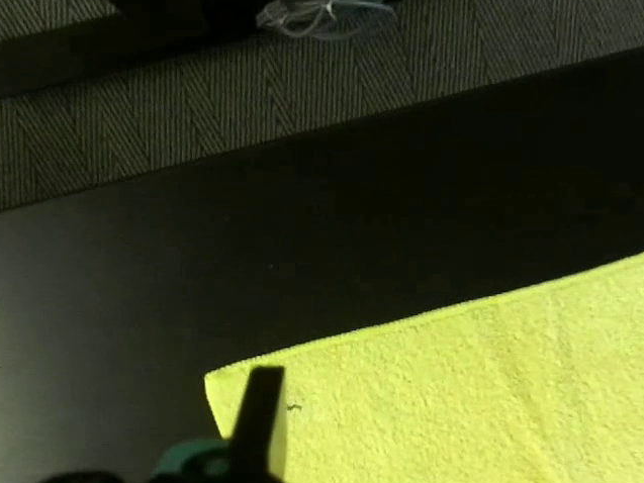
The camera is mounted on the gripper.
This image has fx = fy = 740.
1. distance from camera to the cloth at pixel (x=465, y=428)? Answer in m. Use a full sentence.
Seen from the camera, the cloth at pixel (x=465, y=428) lies at a depth of 0.44 m.
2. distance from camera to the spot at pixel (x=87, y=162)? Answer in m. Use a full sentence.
Seen from the camera, the spot at pixel (x=87, y=162) lies at a depth of 1.20 m.
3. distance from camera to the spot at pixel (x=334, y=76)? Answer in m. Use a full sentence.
Seen from the camera, the spot at pixel (x=334, y=76) lies at a depth of 1.16 m.
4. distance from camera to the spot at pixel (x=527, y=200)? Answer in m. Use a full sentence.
Seen from the camera, the spot at pixel (x=527, y=200) lies at a depth of 0.43 m.
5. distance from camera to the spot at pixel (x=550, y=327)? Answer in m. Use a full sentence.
Seen from the camera, the spot at pixel (x=550, y=327) lies at a depth of 0.43 m.
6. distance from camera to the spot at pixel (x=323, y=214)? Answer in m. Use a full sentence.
Seen from the camera, the spot at pixel (x=323, y=214) lies at a depth of 0.42 m.
